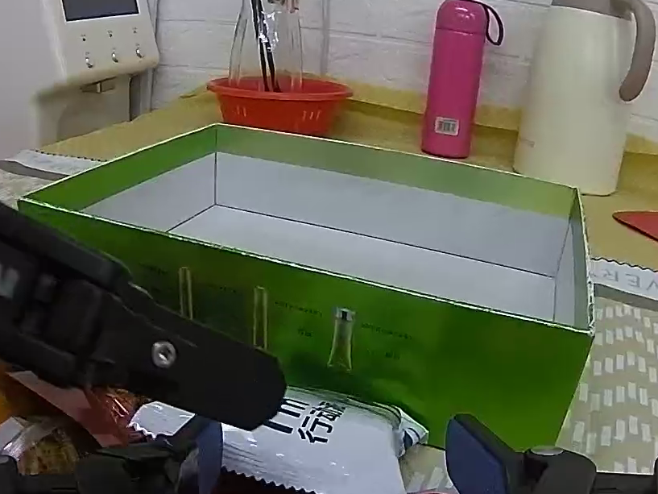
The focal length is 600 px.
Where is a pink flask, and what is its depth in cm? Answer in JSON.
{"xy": [461, 36], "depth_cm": 67.1}
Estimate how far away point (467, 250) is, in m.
0.424
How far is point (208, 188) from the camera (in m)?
0.466
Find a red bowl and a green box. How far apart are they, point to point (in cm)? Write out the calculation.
Red bowl: at (304, 109), depth ~ 69.1 cm
Green box: at (461, 313), depth ~ 21.6 cm
Difference in the image plane ~ 22.5 cm
Depth difference = 69.1 - 21.6 = 47.5 cm
Straight-line distance = sqrt(difference in the image plane**2 + depth difference**2) = sqrt(22.5**2 + 47.5**2) = 52.6 cm
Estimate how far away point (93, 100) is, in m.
0.831
